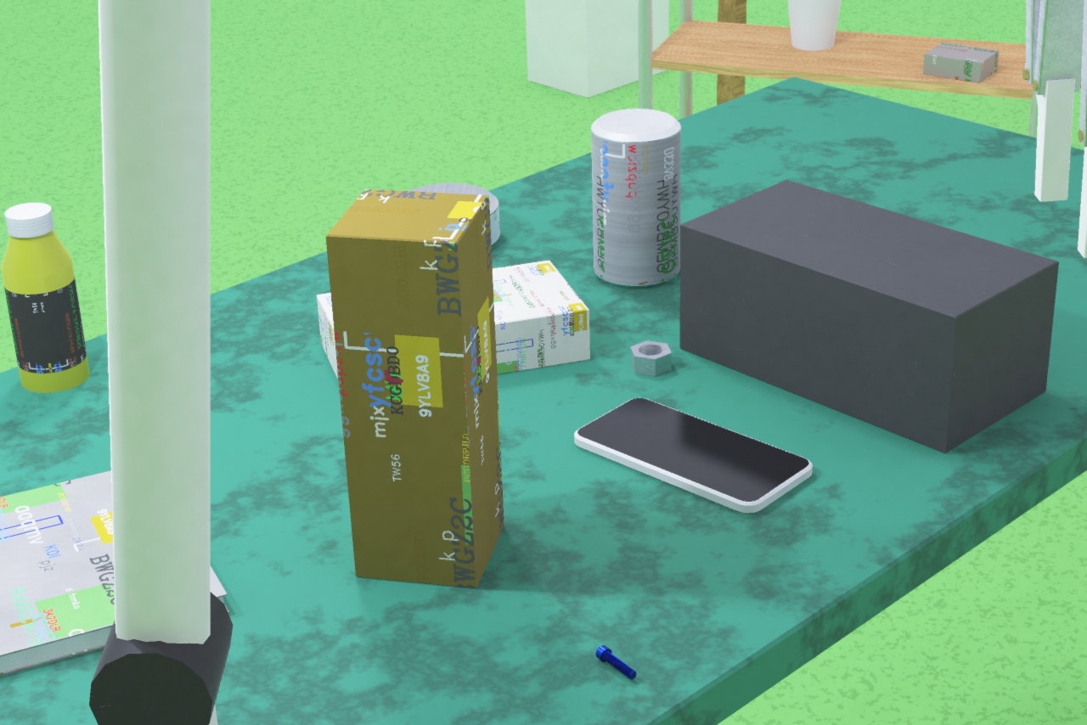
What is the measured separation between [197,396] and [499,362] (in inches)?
21.28

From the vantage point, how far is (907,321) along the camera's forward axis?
1.142 m

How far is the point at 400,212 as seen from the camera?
98.1cm

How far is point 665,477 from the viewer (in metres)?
1.132

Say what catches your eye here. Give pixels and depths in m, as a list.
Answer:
- box [418, 384]: 0.984 m
- nut [650, 358]: 1.258 m

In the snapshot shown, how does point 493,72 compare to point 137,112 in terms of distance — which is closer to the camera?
point 137,112

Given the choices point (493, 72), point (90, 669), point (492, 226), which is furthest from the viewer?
point (493, 72)

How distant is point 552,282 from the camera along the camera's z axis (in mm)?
1314

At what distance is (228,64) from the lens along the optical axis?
15.039 ft

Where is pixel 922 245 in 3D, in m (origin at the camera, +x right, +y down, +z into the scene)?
(0.248, -0.076, 1.212)

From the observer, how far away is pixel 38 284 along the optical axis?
4.048 ft

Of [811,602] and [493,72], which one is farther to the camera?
[493,72]

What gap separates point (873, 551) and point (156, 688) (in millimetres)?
449

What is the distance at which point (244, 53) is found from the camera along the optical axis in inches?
183.88

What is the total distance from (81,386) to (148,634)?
52.9cm

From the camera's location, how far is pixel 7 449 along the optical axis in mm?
1198

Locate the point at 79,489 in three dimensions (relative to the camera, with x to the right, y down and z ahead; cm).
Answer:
(-28.1, 7.7, 112.3)

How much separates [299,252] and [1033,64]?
2846 mm
